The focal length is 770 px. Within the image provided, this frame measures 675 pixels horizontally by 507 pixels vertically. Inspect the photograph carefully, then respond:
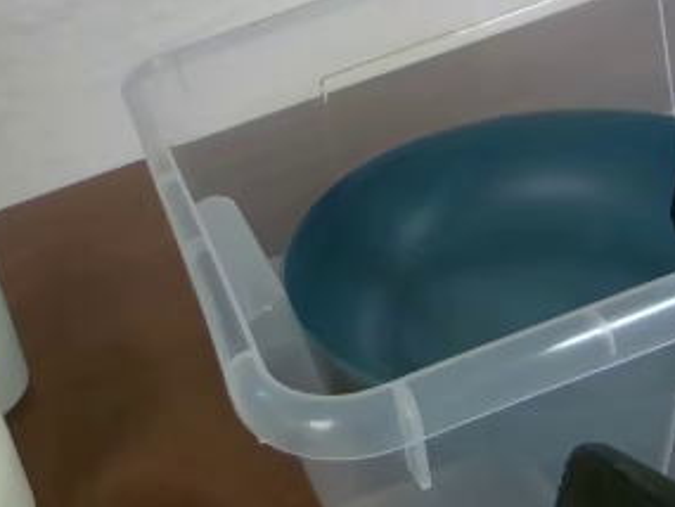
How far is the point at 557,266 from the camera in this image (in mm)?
366

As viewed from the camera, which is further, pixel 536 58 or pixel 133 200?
pixel 133 200

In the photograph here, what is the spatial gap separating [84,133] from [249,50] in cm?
25.6

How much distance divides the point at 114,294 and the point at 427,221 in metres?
0.193

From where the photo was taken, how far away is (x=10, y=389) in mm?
377

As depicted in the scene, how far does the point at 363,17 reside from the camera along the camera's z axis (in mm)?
390

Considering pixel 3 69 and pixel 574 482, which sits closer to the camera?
pixel 574 482

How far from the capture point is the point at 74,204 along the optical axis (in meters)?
0.566

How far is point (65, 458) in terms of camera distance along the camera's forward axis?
1.152 feet

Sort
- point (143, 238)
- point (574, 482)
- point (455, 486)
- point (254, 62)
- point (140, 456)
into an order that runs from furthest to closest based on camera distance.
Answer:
point (143, 238) → point (254, 62) → point (140, 456) → point (455, 486) → point (574, 482)

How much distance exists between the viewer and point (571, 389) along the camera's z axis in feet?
0.589

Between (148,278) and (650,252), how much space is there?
27.0 cm

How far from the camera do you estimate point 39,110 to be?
1.828 feet

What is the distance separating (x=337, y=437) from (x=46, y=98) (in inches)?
19.14

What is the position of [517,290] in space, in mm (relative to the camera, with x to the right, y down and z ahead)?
(77, 16, 360)

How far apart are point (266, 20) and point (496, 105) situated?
143mm

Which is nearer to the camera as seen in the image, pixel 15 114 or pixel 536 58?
pixel 536 58

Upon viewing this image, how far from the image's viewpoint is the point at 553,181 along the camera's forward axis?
391 millimetres

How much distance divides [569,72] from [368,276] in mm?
179

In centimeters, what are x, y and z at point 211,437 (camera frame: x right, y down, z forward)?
(-5.8, 8.3, 34.8)

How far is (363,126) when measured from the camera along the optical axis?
0.419m

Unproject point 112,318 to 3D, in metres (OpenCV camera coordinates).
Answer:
(-0.132, 0.038, 0.436)

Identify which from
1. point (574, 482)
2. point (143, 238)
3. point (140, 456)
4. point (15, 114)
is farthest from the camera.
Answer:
point (15, 114)
